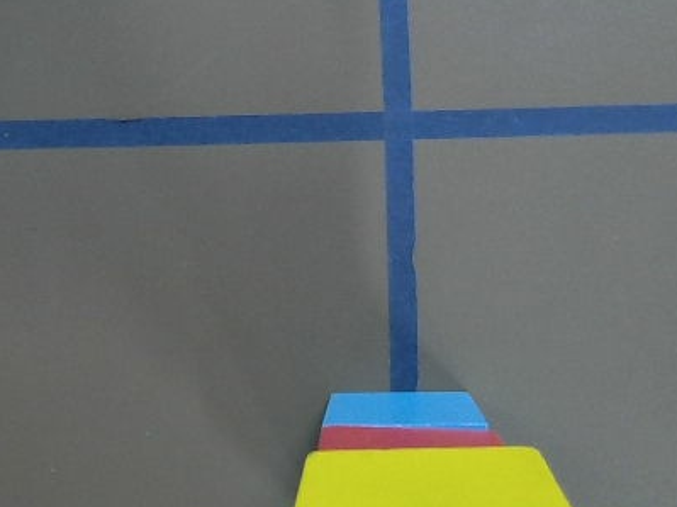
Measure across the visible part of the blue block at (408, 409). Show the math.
Physical span ≈ 4.9 cm
Endpoints: (328, 407), (481, 411)
Apparent span = √((481 − 328)² + (411 − 407)²) = 153 px
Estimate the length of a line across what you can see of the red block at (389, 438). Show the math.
Physical span ≈ 5.1 cm
Endpoints: (319, 438), (499, 438)
Apparent span = 499 − 319 = 180 px
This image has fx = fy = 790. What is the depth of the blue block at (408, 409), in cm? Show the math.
Distance from the camera = focal length × physical span / apparent span = 790 × 4.9 / 153 = 25.3 cm
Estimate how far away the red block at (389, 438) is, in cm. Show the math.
Distance from the camera = focal length × physical span / apparent span = 790 × 5.1 / 180 = 22.4 cm
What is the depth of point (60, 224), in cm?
27.4
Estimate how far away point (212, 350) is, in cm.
27.4
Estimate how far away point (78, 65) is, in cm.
27.4
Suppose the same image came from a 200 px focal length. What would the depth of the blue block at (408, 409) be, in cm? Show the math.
Distance from the camera = focal length × physical span / apparent span = 200 × 4.9 / 153 = 6.4 cm
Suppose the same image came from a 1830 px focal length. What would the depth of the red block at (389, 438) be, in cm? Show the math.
Distance from the camera = focal length × physical span / apparent span = 1830 × 5.1 / 180 = 51.9 cm
